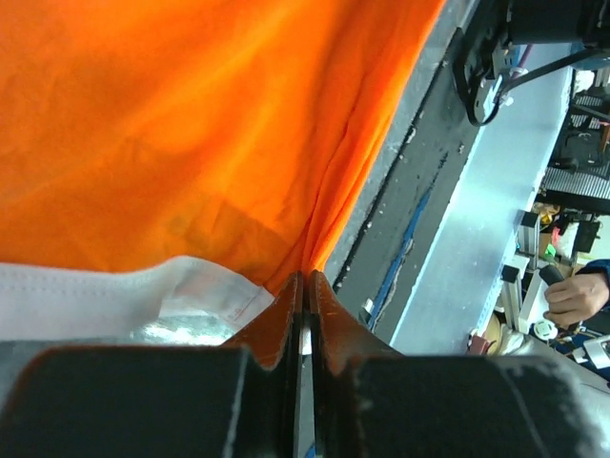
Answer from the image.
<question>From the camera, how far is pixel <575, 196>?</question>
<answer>It's 337.5 centimeters away.</answer>
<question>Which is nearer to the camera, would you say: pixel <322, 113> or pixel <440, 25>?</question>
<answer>Pixel <322, 113> sits closer.</answer>
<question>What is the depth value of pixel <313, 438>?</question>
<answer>25.6 centimeters from the camera.</answer>
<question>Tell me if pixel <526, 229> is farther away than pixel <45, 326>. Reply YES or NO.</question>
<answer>YES.</answer>
